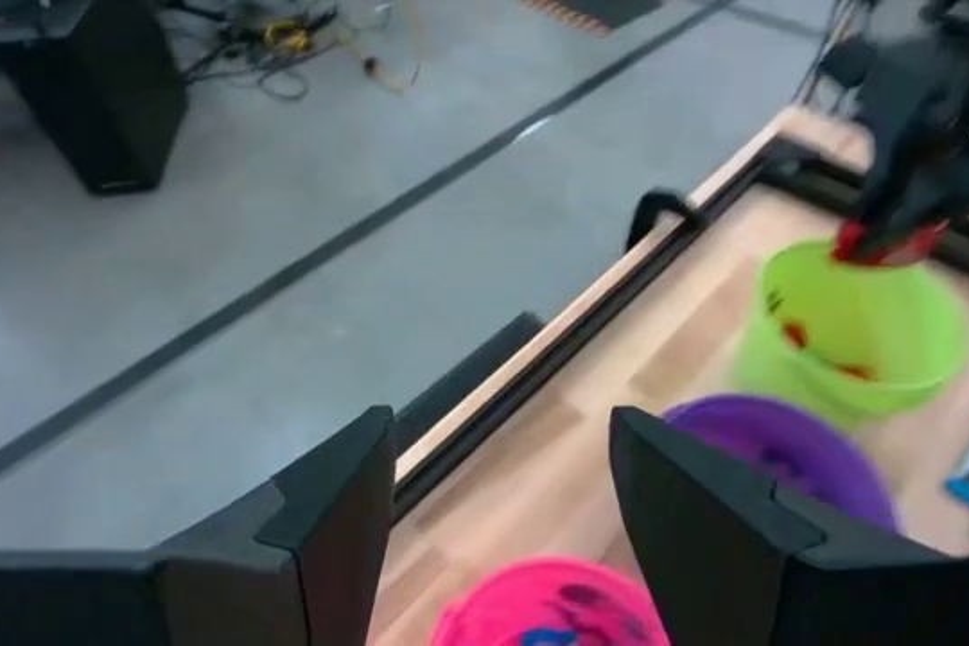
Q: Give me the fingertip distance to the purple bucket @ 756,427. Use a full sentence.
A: The Euclidean distance from the gripper fingertips to the purple bucket @ 756,427 is 366 millimeters.
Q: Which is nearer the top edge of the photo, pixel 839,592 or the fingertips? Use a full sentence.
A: The fingertips are closer to the top edge than pixel 839,592.
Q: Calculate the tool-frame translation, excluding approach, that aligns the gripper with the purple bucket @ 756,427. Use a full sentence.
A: To center the purple bucket @ 756,427 on the tool axis, the gripper moves 204 millimeters to the right and 150 millimeters down.
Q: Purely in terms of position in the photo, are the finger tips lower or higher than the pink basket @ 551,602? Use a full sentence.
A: The finger tips are higher in the photo.
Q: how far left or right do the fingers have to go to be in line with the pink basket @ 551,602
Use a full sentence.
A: In the left-right direction, the pink basket @ 551,602 is displaced from the claw by 53 millimeters to the right.
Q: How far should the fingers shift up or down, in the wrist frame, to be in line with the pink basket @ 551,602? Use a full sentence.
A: The gripper's vertical error to the pink basket @ 551,602, expressed in its own frame, is 235 millimeters down.
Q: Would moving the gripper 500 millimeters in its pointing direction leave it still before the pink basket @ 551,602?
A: no
